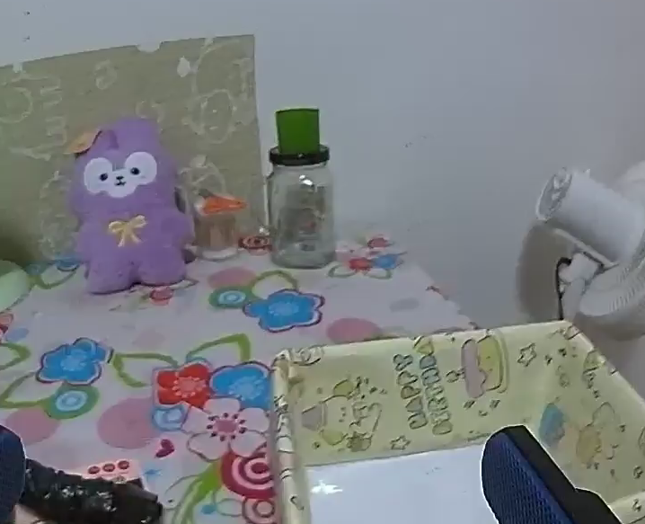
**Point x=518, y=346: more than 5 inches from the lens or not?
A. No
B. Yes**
B.

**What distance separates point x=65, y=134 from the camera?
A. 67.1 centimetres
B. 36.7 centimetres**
A.

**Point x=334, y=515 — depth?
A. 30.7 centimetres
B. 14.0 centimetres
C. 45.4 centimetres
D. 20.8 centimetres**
A.

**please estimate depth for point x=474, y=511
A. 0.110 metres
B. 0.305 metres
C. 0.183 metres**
B.

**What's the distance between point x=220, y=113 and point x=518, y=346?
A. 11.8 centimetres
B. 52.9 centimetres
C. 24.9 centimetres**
B.

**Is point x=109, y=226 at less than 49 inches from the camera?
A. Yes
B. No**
A.

